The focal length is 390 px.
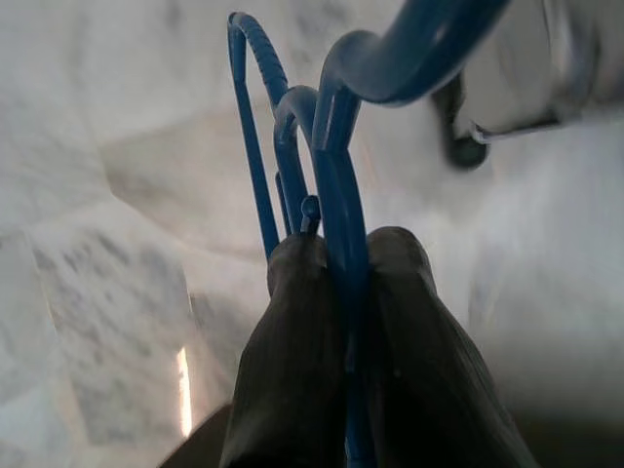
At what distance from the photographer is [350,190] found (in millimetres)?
78

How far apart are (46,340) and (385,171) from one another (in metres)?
0.714

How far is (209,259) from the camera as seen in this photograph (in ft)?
2.114

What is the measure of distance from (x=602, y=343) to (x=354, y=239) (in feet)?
2.286

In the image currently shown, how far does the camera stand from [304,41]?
0.536m

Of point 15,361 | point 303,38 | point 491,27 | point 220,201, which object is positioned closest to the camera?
point 491,27

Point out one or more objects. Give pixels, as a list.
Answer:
- blue hanger (328, 156)

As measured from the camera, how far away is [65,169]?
641mm

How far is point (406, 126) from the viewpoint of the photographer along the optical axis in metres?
0.549

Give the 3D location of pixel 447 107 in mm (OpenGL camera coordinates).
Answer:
(185, 177, -536)

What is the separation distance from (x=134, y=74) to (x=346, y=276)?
639 millimetres

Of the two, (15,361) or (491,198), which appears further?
(15,361)

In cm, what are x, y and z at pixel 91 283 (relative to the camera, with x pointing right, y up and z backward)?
(-40.2, -8.7, -69.5)

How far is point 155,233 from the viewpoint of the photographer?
0.649m

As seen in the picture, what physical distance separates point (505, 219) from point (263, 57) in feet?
1.754

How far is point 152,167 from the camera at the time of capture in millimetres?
619

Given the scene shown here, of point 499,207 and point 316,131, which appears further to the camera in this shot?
point 499,207

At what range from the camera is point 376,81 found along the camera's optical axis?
7.4cm
